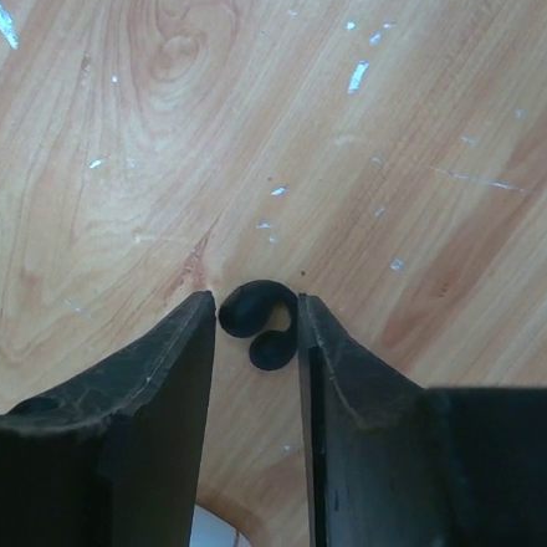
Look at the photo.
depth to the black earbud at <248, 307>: 6.2 in
